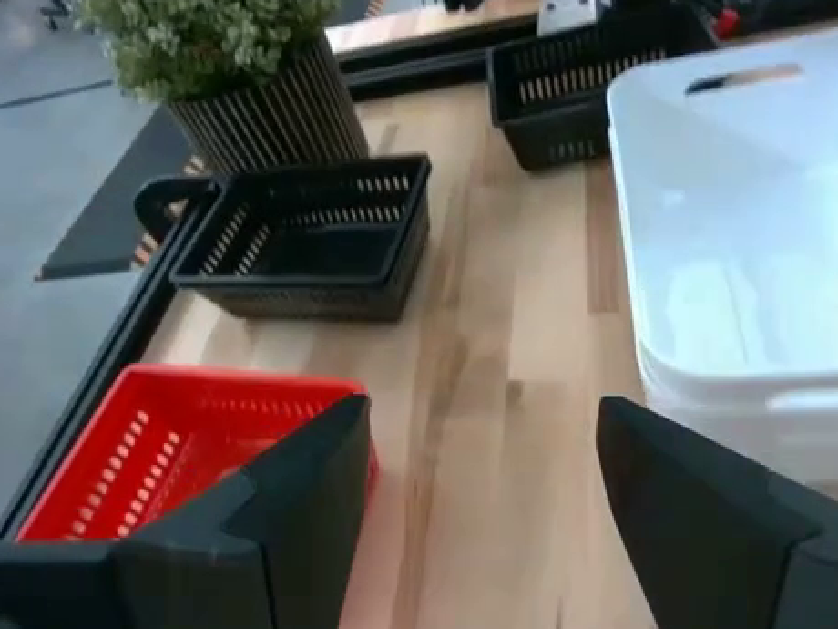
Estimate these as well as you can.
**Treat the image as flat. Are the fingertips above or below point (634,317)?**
below

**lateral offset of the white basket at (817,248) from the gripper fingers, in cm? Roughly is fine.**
right 19

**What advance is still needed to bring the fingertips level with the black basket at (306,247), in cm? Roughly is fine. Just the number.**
34

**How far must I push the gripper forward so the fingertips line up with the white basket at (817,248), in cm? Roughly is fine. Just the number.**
20

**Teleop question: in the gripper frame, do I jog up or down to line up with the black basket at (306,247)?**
down

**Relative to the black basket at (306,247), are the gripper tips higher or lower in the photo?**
lower

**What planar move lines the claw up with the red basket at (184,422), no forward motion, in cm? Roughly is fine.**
left 16 and down 12

